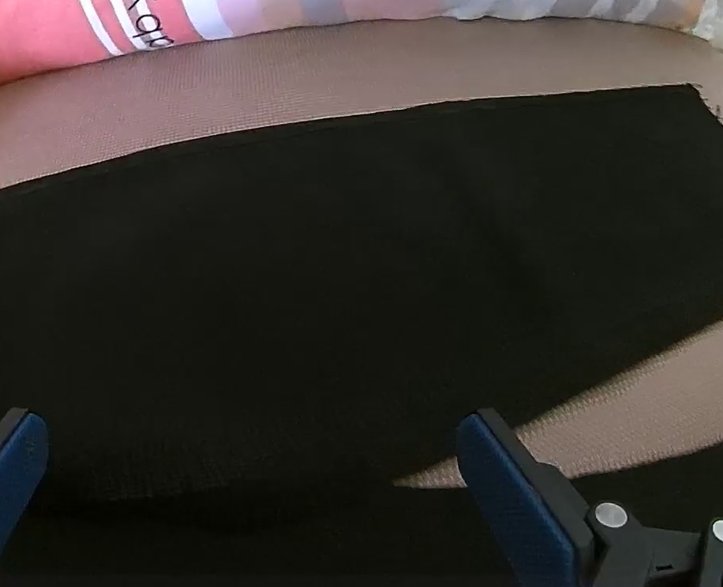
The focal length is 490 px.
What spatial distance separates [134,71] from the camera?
318 millimetres

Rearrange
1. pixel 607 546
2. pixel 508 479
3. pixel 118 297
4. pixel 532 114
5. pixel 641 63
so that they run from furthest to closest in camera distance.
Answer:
1. pixel 641 63
2. pixel 532 114
3. pixel 118 297
4. pixel 508 479
5. pixel 607 546

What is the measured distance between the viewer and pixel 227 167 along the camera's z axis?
25.1 centimetres

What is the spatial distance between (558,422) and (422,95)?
0.214 meters

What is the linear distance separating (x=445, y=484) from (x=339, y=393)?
55 mm

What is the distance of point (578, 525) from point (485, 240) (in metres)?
0.170

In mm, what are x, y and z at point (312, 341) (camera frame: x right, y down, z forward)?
(-20, 19, 199)

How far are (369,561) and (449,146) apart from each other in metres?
0.211

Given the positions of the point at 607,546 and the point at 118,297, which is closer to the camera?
the point at 607,546

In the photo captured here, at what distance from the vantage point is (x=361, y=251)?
0.223 m

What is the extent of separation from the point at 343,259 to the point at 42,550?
0.181 m

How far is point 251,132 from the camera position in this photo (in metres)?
0.269

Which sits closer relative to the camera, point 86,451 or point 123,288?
point 86,451

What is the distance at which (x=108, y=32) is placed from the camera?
292 mm

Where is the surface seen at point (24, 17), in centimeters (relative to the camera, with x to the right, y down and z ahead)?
(-24.6, -21.5, 26.3)

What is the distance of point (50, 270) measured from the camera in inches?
8.32

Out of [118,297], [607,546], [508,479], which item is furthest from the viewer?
[118,297]

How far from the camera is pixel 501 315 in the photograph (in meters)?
0.209

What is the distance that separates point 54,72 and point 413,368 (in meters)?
0.375

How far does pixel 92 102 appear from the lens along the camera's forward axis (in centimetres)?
29.9

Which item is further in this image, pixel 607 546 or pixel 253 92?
pixel 253 92

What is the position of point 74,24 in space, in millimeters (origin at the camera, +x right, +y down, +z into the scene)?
(-205, -204, 279)

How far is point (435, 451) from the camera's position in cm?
17.8
